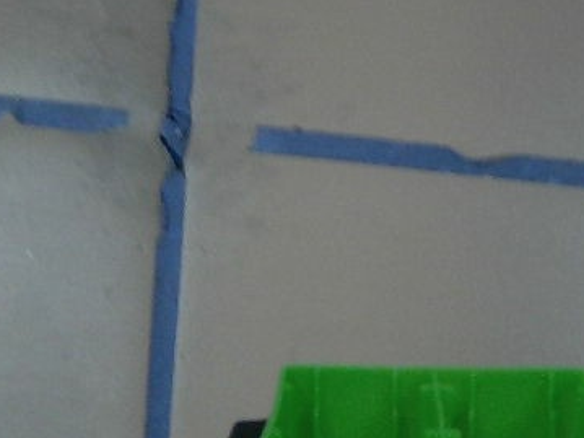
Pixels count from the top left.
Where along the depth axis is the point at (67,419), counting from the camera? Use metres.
0.315 metres
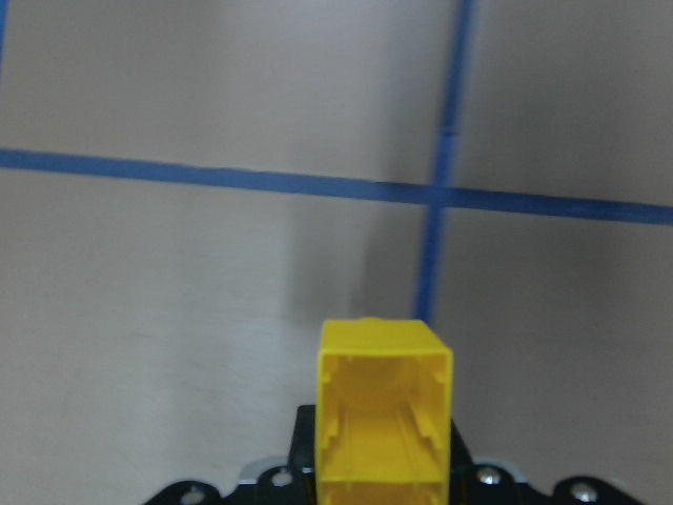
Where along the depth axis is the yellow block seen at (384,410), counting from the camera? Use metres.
0.156 metres
